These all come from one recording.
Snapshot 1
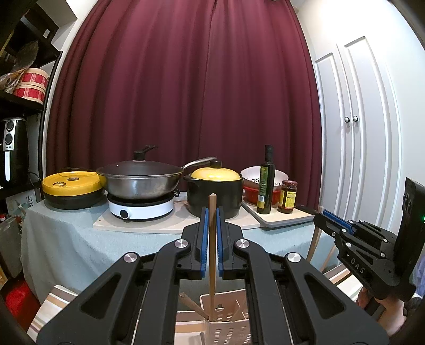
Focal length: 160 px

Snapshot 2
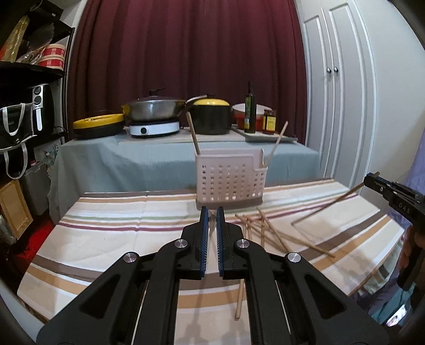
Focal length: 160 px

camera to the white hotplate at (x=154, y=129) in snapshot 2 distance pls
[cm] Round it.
65 cm

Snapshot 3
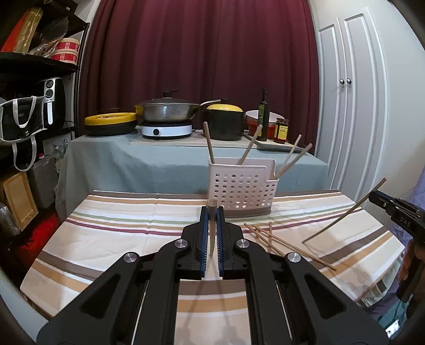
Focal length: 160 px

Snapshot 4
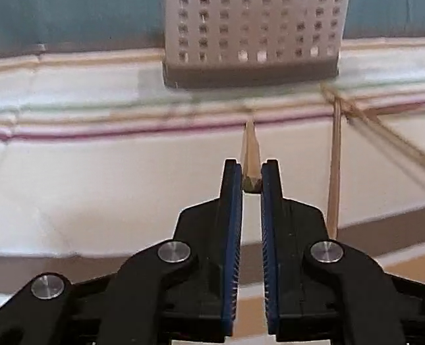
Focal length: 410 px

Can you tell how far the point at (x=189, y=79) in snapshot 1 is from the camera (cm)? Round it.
86 cm

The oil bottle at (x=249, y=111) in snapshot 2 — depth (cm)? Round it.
74 cm

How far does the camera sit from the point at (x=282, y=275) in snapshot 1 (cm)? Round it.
6 cm

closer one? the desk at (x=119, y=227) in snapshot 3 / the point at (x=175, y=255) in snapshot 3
the point at (x=175, y=255) in snapshot 3

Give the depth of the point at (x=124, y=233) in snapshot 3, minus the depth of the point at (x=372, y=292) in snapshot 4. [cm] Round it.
25 cm

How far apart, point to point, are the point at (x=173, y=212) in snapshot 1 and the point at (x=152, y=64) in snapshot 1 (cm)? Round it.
84 cm

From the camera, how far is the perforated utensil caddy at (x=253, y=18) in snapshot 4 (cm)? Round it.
35 cm

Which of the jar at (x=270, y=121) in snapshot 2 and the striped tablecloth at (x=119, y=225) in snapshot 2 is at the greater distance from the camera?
the jar

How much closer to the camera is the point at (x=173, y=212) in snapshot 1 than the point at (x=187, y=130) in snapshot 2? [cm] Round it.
26 cm

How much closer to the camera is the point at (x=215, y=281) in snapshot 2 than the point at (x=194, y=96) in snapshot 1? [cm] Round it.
66 cm

